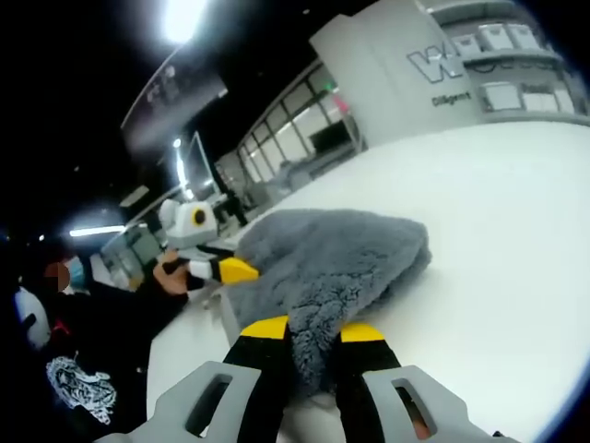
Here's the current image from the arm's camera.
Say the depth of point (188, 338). 209 mm
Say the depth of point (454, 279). 119 mm
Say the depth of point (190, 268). 218 mm
